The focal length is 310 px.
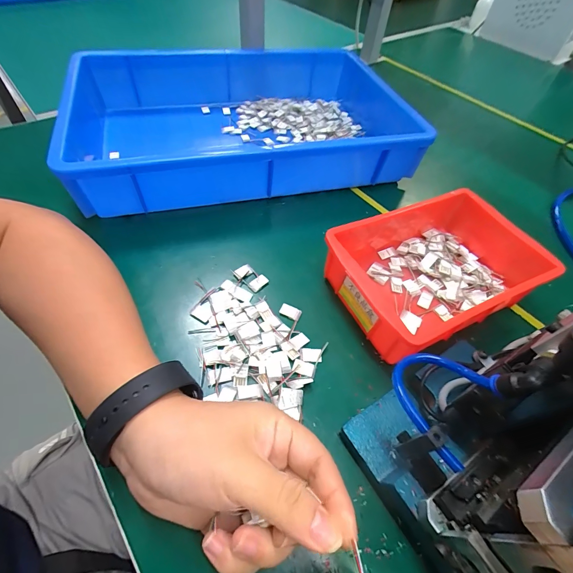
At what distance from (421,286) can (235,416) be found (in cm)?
23.7

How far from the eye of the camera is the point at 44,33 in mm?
521

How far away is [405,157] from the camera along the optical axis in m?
0.40

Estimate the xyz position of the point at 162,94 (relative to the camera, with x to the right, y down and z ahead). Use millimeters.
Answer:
(-176, -275, 445)

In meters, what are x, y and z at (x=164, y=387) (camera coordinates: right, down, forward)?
(-0.078, 0.065, 0.200)

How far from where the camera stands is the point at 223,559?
6.58 inches

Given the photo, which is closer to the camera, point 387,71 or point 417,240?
point 417,240

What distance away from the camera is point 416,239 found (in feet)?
1.20

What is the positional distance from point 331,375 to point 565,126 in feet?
3.49

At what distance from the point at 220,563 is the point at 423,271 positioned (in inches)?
11.82

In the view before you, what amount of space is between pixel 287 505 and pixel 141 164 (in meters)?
0.30

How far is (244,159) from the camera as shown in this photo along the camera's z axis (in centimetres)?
32.5

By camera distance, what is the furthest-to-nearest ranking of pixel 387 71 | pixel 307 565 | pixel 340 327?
pixel 387 71 → pixel 340 327 → pixel 307 565

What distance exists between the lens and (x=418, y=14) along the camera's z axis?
37.67 inches

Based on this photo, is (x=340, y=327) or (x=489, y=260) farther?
(x=489, y=260)

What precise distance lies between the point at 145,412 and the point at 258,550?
0.10 m

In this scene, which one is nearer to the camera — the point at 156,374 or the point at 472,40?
the point at 156,374

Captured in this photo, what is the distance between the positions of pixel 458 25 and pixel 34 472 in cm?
128.2

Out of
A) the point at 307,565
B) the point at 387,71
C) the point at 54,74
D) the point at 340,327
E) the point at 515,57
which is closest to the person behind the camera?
the point at 307,565

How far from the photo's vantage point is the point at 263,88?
1.636ft

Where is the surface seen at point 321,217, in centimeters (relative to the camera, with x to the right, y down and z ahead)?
(4.3, -8.6, 38.5)

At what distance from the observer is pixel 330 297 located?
32.4cm

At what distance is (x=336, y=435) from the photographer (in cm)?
24.9
